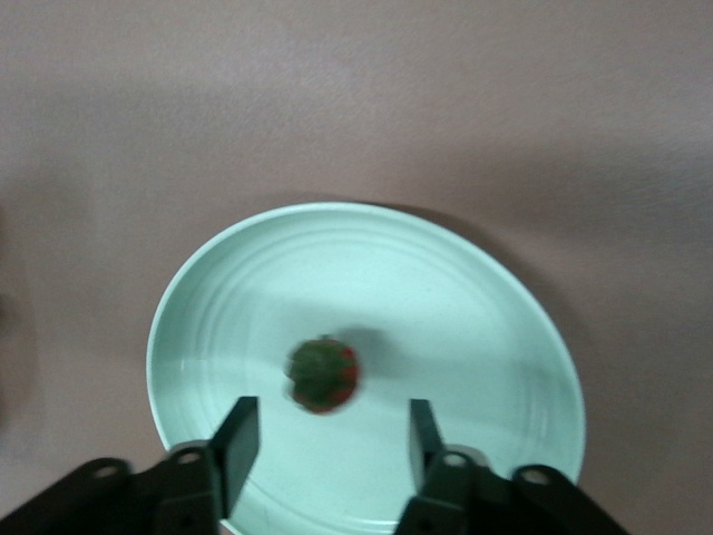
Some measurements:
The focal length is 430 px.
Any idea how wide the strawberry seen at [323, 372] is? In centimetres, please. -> ~2.9 cm
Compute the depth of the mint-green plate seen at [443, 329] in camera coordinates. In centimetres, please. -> ~19.2 cm
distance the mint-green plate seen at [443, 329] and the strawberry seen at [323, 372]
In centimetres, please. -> ~5.6 cm
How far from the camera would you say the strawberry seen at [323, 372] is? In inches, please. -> ~7.3 in
